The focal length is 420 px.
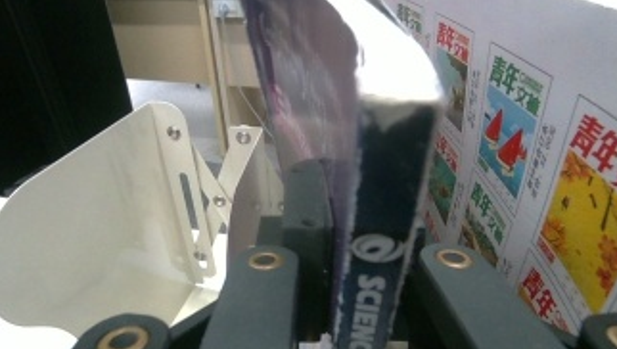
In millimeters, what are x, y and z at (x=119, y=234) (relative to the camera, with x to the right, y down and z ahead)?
(-117, 37, 255)

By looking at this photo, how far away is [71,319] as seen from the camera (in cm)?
22.5

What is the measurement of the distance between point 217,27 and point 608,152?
61.17 inches

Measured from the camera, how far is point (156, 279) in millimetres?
299

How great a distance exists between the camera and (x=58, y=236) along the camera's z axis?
210mm

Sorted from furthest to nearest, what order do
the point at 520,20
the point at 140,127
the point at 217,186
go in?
the point at 217,186 > the point at 140,127 > the point at 520,20

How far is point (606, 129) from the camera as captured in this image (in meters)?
0.067

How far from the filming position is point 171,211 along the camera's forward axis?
30.6cm

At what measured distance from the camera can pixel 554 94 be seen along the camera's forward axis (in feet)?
0.263

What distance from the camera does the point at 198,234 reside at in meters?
0.325

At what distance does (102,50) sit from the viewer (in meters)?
1.236

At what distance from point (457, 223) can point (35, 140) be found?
5.235 ft

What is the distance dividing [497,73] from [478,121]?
16 mm

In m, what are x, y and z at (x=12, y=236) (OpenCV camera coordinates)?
(-0.134, 0.028, 0.185)

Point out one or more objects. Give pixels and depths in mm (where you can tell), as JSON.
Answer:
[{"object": "dark-spined magazine", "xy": [324, 79]}, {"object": "white-covered magazine", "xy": [545, 127], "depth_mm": 84}]

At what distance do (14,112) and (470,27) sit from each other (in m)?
1.543

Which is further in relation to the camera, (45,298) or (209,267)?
(209,267)

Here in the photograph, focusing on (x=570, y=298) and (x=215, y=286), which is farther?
(x=215, y=286)
